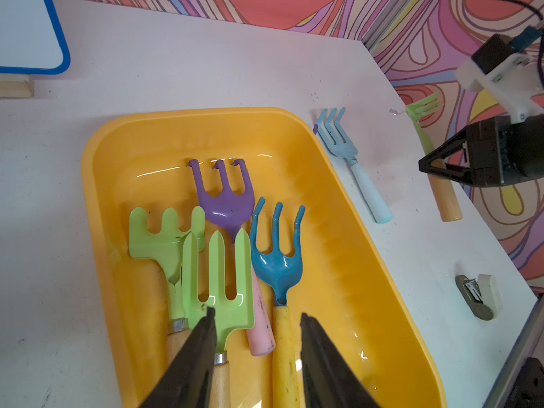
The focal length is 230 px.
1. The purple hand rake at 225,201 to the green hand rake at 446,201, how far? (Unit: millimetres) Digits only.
291
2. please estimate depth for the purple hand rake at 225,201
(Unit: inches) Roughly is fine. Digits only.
10
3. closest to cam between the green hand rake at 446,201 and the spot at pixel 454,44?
green hand rake at 446,201
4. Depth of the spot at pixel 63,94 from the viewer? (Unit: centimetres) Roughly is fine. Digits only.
24
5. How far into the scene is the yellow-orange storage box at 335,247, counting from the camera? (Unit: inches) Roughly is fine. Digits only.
12
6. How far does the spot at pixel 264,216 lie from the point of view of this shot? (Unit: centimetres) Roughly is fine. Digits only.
30
